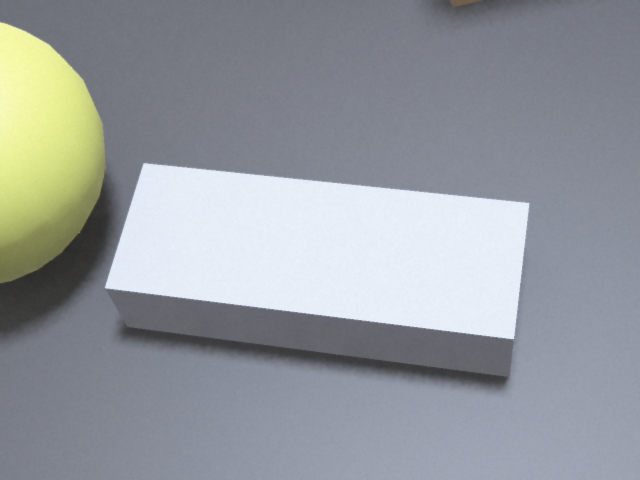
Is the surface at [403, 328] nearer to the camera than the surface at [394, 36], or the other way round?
The surface at [403, 328]

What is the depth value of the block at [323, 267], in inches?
About 11.6in

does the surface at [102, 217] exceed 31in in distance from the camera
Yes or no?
No

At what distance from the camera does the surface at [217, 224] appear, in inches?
About 12.0in

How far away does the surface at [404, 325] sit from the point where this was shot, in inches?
About 11.2in

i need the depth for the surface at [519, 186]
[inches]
About 13.0in

